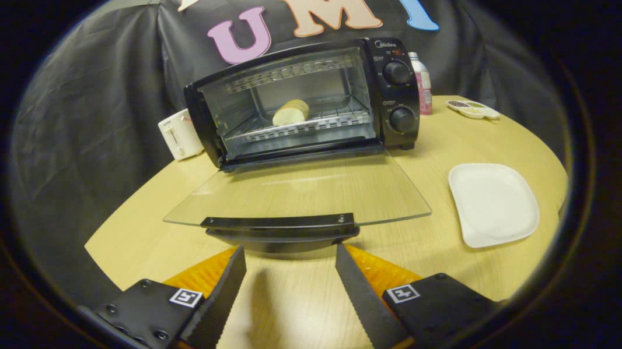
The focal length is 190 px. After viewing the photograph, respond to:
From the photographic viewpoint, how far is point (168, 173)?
0.487 meters

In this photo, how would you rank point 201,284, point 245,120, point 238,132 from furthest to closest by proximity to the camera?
1. point 245,120
2. point 238,132
3. point 201,284

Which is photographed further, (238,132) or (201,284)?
(238,132)

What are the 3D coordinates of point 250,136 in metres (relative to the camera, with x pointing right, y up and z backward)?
(-0.101, 0.075, -0.305)

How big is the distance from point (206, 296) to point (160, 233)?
26.4 centimetres

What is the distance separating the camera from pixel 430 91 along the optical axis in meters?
0.381

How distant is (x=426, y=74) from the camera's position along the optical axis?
35.3 cm

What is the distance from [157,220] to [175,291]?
0.316 m

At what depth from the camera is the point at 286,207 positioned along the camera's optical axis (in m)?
0.239

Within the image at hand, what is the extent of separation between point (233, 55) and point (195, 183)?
2.160 ft

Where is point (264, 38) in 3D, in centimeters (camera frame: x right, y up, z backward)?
(-16.6, 61.6, -54.8)

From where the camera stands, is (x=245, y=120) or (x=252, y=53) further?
(x=252, y=53)

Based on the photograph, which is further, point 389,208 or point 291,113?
point 291,113

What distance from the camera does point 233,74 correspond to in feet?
0.734

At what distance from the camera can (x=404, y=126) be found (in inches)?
9.48

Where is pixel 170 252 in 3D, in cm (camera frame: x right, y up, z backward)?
(-19.4, -12.8, -19.1)

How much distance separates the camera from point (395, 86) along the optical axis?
0.703 ft

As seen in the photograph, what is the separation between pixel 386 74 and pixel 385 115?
6.8cm

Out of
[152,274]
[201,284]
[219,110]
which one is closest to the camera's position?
[201,284]

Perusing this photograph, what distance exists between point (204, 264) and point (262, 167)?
10.28 inches

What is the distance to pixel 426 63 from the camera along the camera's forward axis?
20.06 inches

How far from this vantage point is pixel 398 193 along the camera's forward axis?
0.725 ft

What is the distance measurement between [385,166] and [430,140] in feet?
0.455
